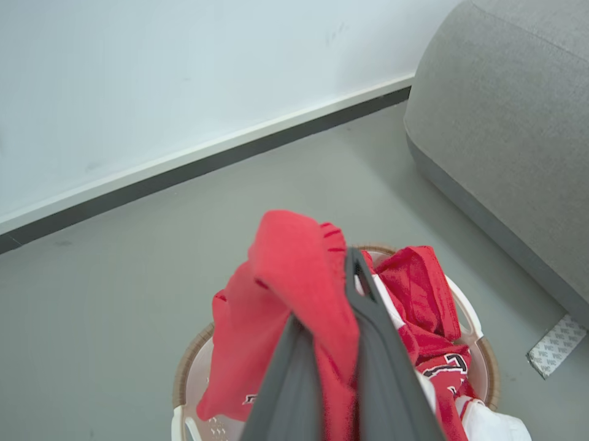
- estimated depth of the small patterned strip at pixel (556, 345): 0.40 m
- distance camera to the grey floor at pixel (93, 319): 0.50 m
- dist the red clothing at pixel (289, 264) to the basket at pixel (472, 321): 0.29 m
